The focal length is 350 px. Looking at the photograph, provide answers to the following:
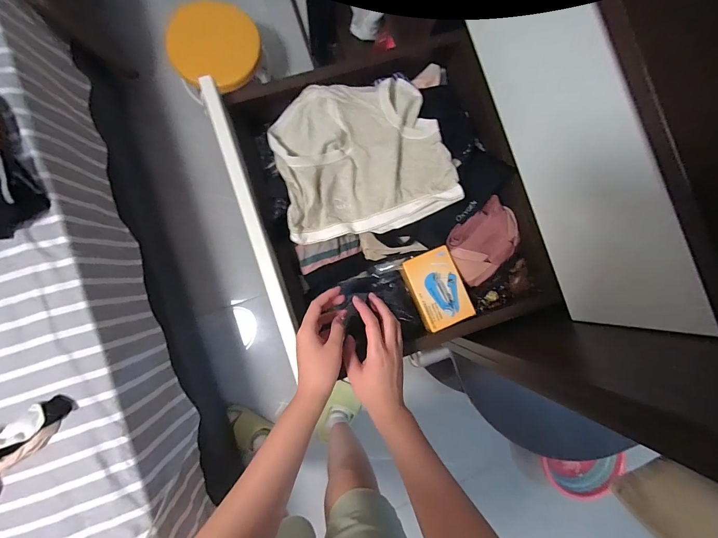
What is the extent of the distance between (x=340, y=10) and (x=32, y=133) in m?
0.885

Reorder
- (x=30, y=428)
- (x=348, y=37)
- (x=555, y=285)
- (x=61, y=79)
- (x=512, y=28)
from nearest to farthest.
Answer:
(x=512, y=28) < (x=555, y=285) < (x=30, y=428) < (x=61, y=79) < (x=348, y=37)

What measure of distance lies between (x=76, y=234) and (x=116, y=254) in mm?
98

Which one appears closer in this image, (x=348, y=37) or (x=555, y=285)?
(x=555, y=285)

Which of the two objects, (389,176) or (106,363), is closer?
(389,176)

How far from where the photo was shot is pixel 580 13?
0.365 meters

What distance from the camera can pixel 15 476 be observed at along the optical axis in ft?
2.034

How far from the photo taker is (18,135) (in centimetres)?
66.4

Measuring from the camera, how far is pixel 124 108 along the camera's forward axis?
1.033 metres

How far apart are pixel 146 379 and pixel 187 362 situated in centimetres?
27.0

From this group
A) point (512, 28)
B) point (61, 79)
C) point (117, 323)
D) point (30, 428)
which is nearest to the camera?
point (512, 28)

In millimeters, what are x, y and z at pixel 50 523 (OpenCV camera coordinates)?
(-556, 459, 627)

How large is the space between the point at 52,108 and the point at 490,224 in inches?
36.24

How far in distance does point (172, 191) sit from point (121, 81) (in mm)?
357

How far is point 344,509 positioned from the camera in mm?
603

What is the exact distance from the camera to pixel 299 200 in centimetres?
49.9

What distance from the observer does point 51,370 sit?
0.650 meters

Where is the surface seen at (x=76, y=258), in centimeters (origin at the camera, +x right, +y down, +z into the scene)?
(-54.6, -2.0, 67.2)

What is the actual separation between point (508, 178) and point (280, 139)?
358 millimetres

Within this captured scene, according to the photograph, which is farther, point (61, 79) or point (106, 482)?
point (61, 79)

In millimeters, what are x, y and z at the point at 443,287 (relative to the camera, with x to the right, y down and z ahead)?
(127, 28, 521)

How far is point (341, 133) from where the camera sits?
1.677 feet

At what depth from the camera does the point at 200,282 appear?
45.19 inches
